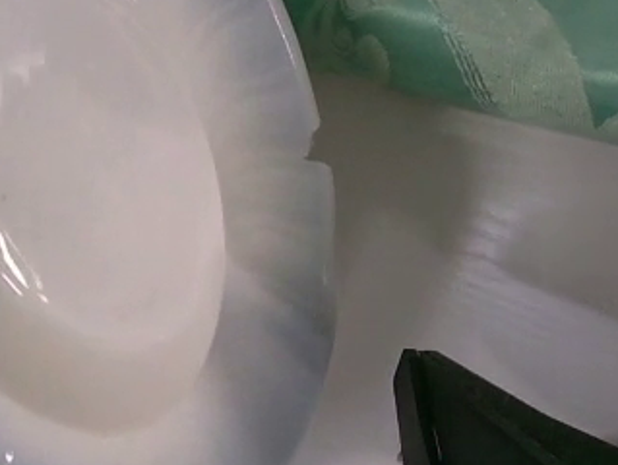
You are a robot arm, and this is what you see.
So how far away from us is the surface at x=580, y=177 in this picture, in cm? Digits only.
15.5
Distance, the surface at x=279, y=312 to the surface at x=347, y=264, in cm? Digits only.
3.8
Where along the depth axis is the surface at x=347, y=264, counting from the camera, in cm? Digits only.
18.8
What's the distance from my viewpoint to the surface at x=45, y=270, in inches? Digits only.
9.7
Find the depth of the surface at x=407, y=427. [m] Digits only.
0.153
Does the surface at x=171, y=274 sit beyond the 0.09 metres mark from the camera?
Yes.
